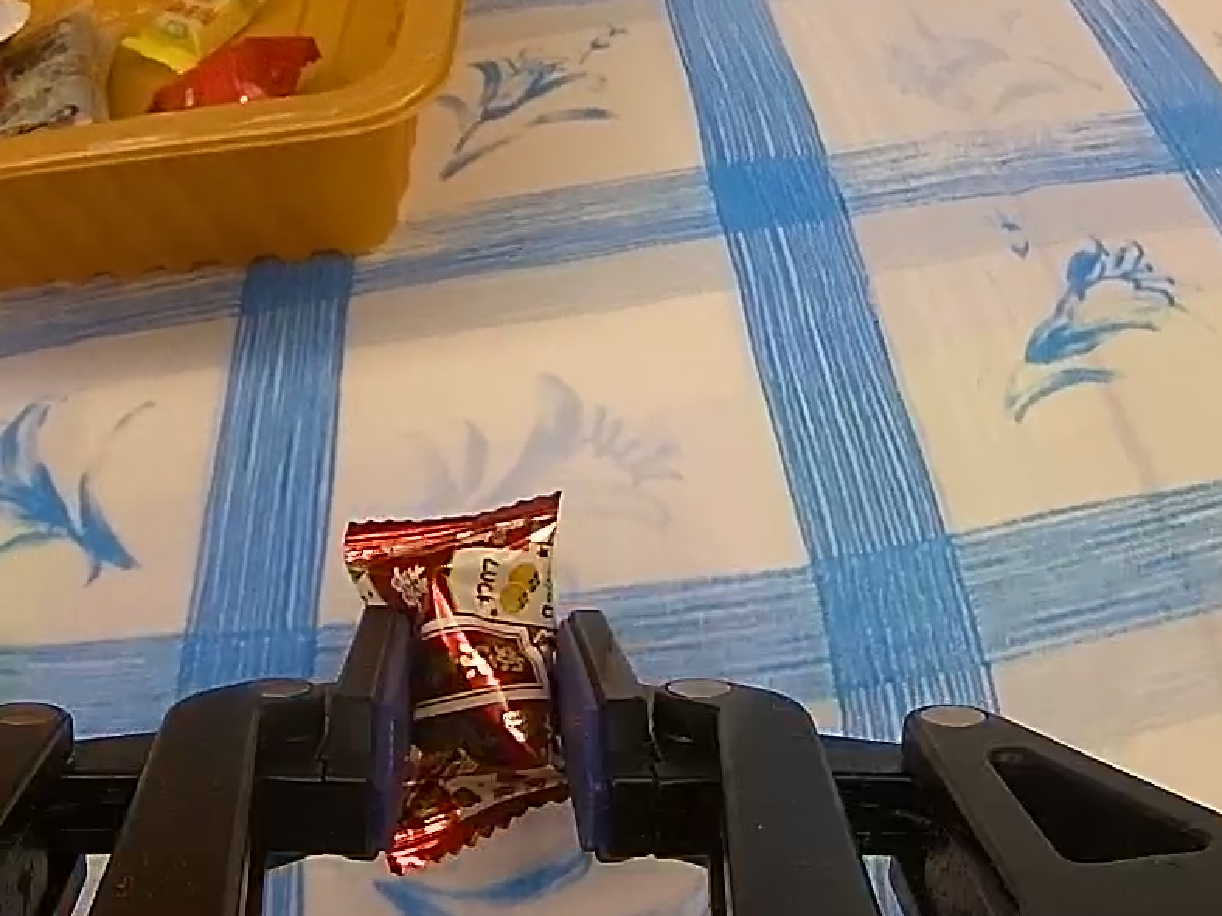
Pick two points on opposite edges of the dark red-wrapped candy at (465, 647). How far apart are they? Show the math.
Physical size ≈ 4.0 cm
Opposite edges: (449, 519), (489, 834)
Apparent size = √((489 - 449)² + (834 - 519)²) = 318 px
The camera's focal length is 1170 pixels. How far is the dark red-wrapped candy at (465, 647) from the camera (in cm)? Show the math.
Distance from the camera = focal length × physical size / apparent size = 1170 × 4.0 / 318 = 14.7 cm
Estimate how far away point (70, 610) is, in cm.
22.2
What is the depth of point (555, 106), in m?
0.299
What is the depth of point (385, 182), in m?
0.254
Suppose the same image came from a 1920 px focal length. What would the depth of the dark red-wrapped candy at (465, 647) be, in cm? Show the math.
Distance from the camera = focal length × physical size / apparent size = 1920 × 4.0 / 318 = 24.2 cm
